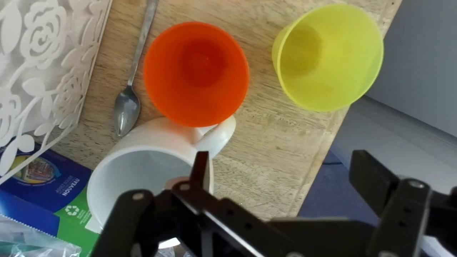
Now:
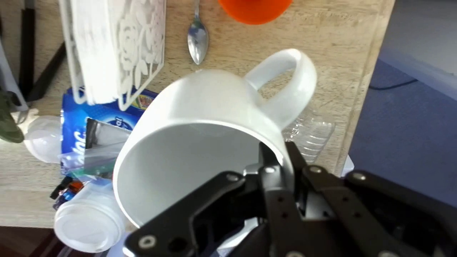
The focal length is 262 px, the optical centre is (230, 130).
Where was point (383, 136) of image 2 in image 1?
[317, 207]
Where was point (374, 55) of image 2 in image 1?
[316, 167]
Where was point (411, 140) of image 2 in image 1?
[341, 216]
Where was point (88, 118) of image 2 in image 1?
out of view
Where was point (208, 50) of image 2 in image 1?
[137, 122]
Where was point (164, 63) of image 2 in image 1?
[78, 124]
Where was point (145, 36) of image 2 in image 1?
[39, 106]
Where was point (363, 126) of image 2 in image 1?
hidden
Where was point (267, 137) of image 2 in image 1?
moved
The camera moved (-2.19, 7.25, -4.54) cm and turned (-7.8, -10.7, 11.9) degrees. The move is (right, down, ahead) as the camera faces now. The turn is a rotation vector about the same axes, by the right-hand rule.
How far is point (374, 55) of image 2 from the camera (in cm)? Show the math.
In image 1: (316, 167)
Lens distortion: small
Corrected for the turn = (316, 167) rotated by (7.8, 10.7, -11.9) degrees = (376, 108)
Shift in y = 108 − 55 = 53 px
Pixels from centre = 108 − 130 = -22 px
Depth = (focal length × move down − pixels from centre × move ahead) / shift = (262 × 7.25 − (-22) × (-4.54)) / 53 = (1899.5 − 99.88) / 53 = 1799.62 / 53 = 34.0 cm
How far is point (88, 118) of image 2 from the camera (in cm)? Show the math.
In image 1: out of view, so can't triangulate
Estimated depth ≈ 31.2 cm
